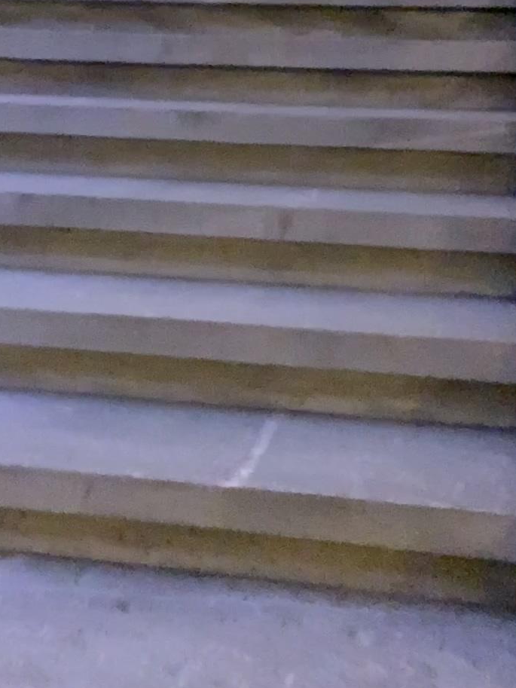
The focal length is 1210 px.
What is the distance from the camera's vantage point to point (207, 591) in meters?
1.69

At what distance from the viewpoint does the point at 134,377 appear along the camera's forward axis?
2.04m

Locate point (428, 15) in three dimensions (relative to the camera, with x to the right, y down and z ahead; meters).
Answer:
(0.41, -0.79, 2.89)

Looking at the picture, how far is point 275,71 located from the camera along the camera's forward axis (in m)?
2.82

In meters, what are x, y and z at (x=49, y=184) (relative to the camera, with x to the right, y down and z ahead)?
(-0.41, -0.31, 2.33)

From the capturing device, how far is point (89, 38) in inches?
112

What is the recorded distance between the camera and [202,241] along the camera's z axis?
2325mm

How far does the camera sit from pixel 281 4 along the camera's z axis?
300 cm

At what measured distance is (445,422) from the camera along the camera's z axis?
6.33 ft

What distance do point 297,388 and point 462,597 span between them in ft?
1.58

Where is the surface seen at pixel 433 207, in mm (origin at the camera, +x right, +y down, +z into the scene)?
(328, -255, 2264)

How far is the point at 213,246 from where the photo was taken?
2323 mm

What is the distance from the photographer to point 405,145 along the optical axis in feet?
8.31
